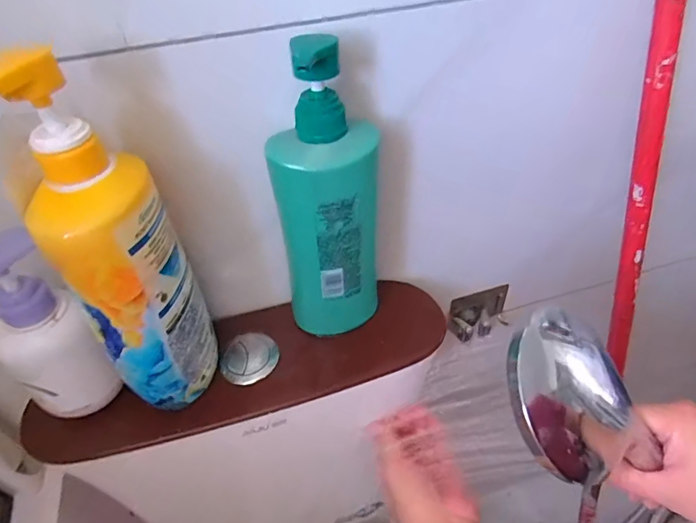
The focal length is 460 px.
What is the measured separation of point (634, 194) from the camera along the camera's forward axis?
1.456 feet

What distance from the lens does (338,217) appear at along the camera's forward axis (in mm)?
351

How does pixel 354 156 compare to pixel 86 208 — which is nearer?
pixel 86 208

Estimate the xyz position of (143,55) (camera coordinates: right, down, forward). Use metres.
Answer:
(-0.134, -0.135, 0.298)

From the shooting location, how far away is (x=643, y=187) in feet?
1.440

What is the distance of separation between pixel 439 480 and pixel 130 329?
0.978 ft

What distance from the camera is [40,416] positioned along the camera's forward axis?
37.3 centimetres

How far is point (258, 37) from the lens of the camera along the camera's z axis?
1.024 ft

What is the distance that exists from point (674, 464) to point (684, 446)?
0.015 metres

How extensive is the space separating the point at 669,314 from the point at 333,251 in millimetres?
1149

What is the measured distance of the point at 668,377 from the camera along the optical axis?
3.892 ft

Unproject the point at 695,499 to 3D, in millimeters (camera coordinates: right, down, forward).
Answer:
(244, 167, 320)

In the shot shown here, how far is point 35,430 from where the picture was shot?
0.370 meters

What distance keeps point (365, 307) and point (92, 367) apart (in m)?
0.237

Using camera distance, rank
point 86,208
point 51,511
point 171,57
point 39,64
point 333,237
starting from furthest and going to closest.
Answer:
point 51,511, point 333,237, point 171,57, point 86,208, point 39,64

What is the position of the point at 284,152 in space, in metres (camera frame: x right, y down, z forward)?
(-0.046, -0.078, 0.325)

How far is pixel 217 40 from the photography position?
30.4 cm

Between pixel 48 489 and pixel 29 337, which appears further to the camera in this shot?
pixel 48 489

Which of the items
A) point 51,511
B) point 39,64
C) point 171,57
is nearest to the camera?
point 39,64

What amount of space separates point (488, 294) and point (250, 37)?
42.6 cm

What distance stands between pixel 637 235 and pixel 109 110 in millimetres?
488

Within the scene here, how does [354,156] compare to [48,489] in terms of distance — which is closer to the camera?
[354,156]

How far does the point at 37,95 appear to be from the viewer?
0.243 metres
